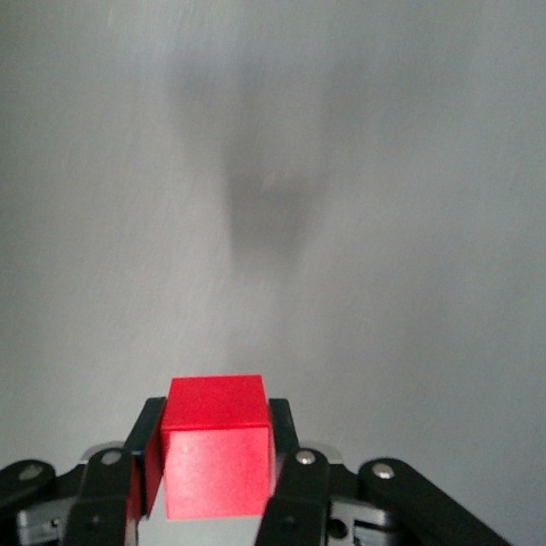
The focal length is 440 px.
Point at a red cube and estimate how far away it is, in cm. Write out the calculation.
Position in the image: (215, 455)
Opposite edges: (214, 377), (221, 518)
Apparent span = √((221 − 214)² + (518 − 377)²) = 141 px
Real span ≈ 4.5 cm
Distance = focal length × real span / apparent span = 440 × 4.5 / 141 = 14.0 cm
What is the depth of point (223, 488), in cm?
13.6
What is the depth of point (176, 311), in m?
0.256
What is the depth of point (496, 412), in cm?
27.6
